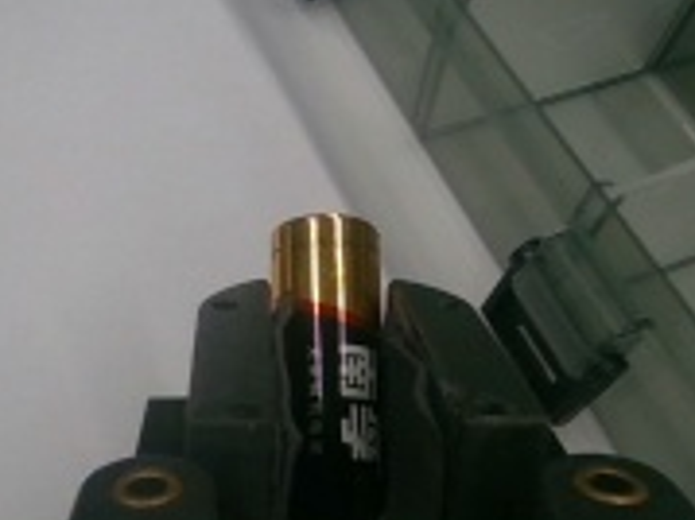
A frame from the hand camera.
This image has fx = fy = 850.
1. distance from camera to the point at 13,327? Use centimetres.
15.9 centimetres
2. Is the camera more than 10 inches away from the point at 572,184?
no
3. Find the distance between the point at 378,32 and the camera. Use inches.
7.6 inches
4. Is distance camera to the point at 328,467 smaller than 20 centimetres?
yes
